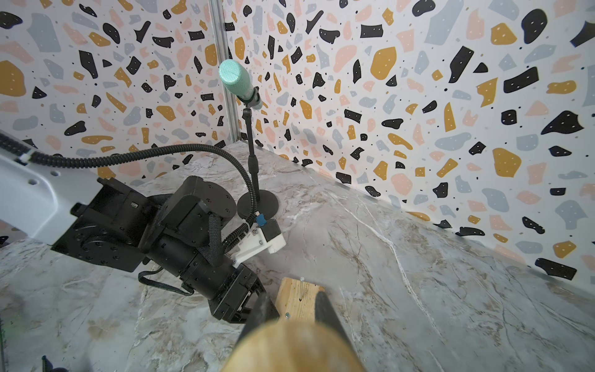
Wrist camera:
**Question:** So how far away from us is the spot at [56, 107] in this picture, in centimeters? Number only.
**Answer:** 51.8

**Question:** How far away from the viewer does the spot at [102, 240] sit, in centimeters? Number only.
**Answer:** 21.8

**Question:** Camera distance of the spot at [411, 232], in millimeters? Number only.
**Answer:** 518

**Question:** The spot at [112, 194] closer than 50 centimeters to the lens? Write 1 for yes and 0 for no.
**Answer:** 1

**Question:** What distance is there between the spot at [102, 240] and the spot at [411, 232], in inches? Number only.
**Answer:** 22.9

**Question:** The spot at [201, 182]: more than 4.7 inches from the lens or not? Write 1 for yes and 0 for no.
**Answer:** 1

